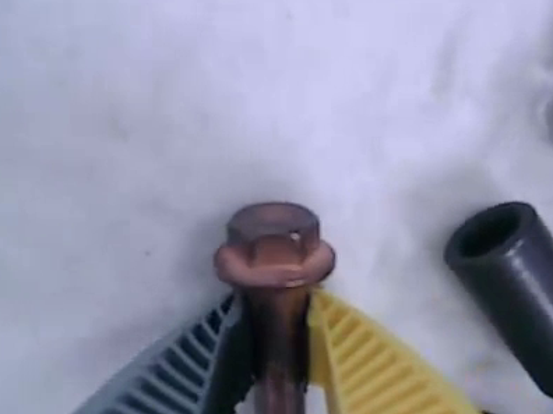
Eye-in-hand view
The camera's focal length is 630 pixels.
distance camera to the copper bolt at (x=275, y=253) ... 4 inches
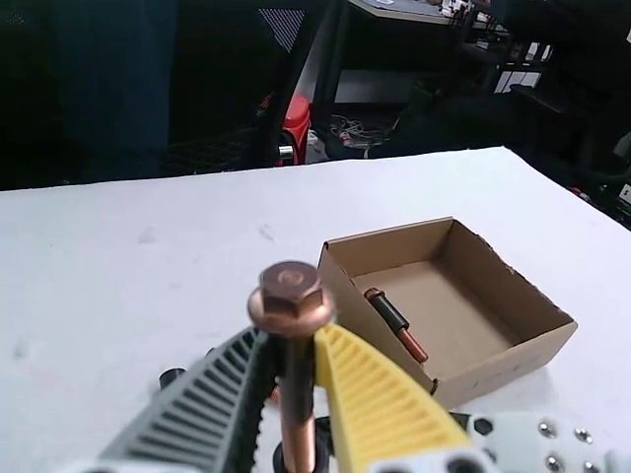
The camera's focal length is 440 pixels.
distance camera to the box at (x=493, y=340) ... 18 inches
